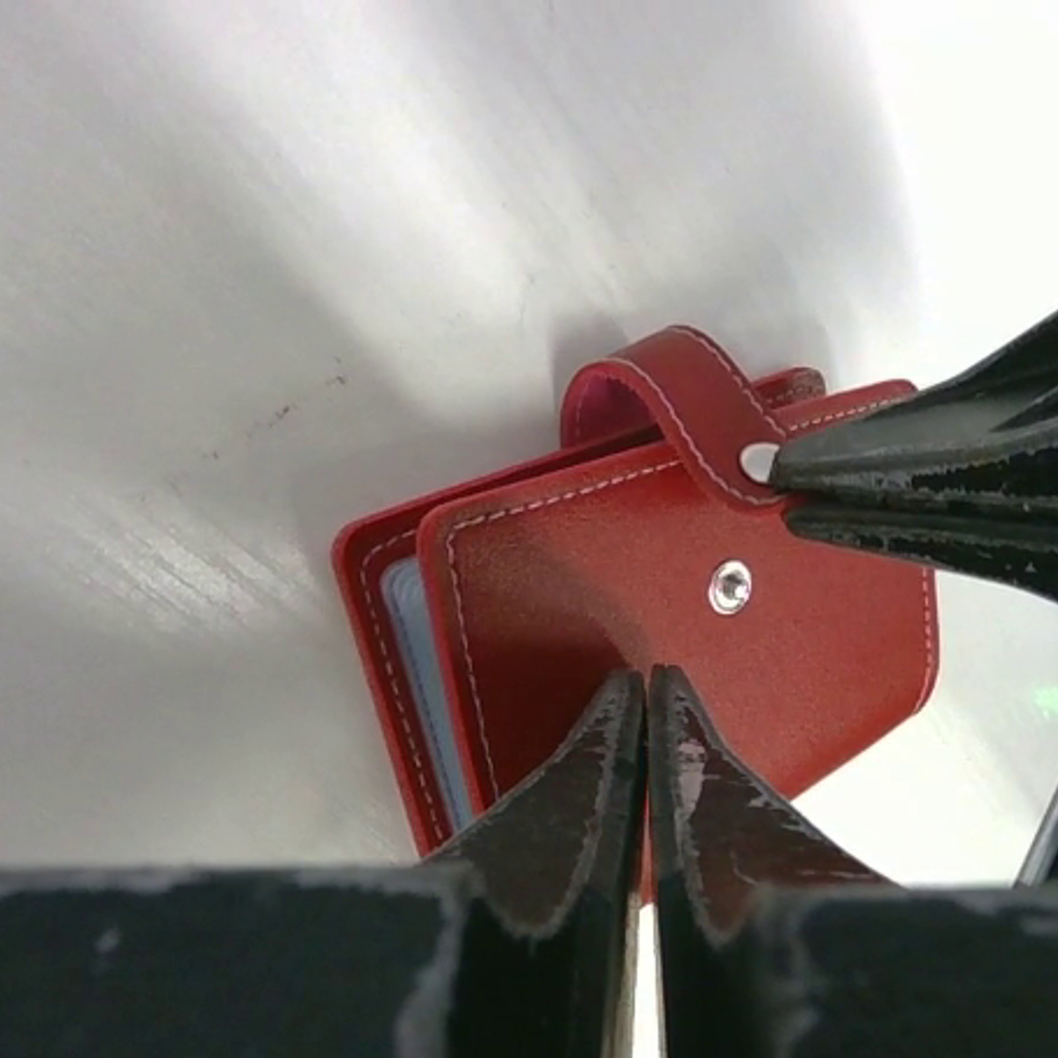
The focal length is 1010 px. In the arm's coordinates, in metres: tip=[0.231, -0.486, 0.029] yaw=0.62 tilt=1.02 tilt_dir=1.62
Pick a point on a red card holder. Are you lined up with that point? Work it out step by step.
Red card holder: pixel (587, 552)
Where the gripper would land if lowered vertically: (558, 666)
Gap right in the picture ≈ -0.008 m (measured in the arm's xy plane; from this camera angle, the point appears right of the landing spot)
Gap up in the picture ≈ 0.020 m
Picture right, in the arm's axes = (cos(yaw), sin(yaw)) = (cos(0.62), sin(0.62)) = (0.814, 0.581)
Picture up, in the arm's axes = (-sin(yaw), cos(yaw)) = (-0.581, 0.814)
Move = gap right × picture right + gap up × picture up = -0.008 × (0.814, 0.581) + 0.020 × (-0.581, 0.814) = (-0.018, 0.012) m
Target = tip + move = (0.231, -0.486) + (-0.018, 0.012) = (0.213, -0.474) m
Distance to move = √((-0.018)² + 0.012²) = 0.022 m
Lined up (within 0.02 m)? 0.022 ≥ 0.02, so no
